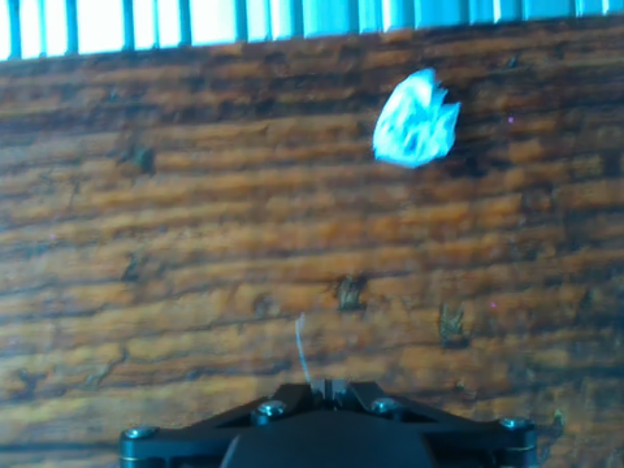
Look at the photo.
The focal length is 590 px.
**Less than 70 centimetres between the lens and the spot at 406,186? Reply YES or NO.**
YES

**What is the distance between the camera and the spot at 490,237?**
roughly 41.7 centimetres

**Please tell me the depth of the spot at 295,294 as seen from the camera.**
roughly 42.1 centimetres

**What's the distance to the spot at 177,115 from the camera position?**
roughly 42.1 centimetres

**distance from the spot at 602,90 to the spot at 135,117?**
roughly 33.4 centimetres

**is the camera less than 70 centimetres away from the spot at 602,90
Reply YES or NO.**
YES

**What depth would a depth sensor at the camera report for the spot at 139,261?**
roughly 42.3 centimetres

**Can you measure the spot at 139,261 to the spot at 177,115?**
roughly 10.7 centimetres

